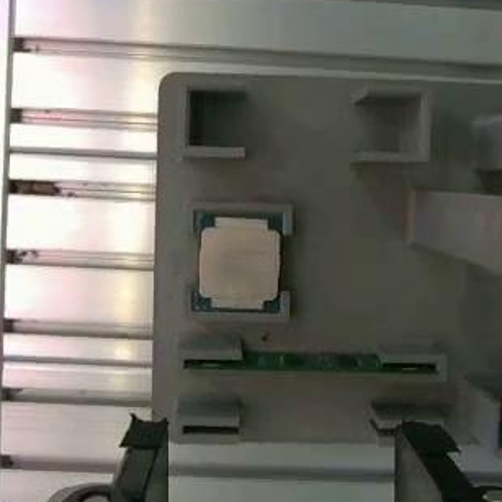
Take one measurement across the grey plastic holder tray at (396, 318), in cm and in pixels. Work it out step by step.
Actual span ≈ 20.2 cm
Edge pixels: (361, 440), (371, 82)
Span in pixels = √((371 − 361)² + (440 − 82)²) = 358 px
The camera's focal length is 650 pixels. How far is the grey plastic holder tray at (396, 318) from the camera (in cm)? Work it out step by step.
Depth = focal length × actual span ÷ span in pixels = 650 × 20.2 ÷ 358 = 36.7 cm
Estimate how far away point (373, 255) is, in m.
0.37
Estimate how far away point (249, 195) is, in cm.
36.2
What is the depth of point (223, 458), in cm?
37.6
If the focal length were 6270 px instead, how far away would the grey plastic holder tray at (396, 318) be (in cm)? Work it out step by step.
Depth = focal length × actual span ÷ span in pixels = 6270 × 20.2 ÷ 358 = 353.8 cm
